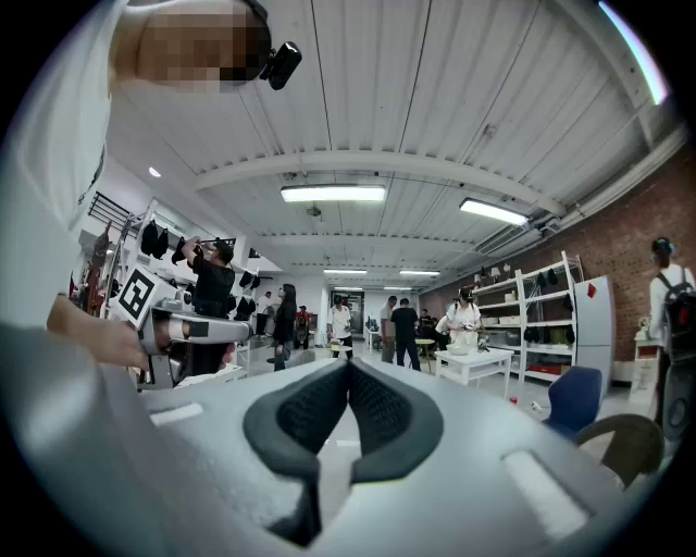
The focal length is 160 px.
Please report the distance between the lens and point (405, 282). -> 5.00 m
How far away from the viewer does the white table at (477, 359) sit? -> 1.33 m
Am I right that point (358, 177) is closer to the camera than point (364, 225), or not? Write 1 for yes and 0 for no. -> 1
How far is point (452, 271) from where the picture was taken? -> 4.80 m
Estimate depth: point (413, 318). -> 2.87 m
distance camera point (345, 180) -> 1.96 m
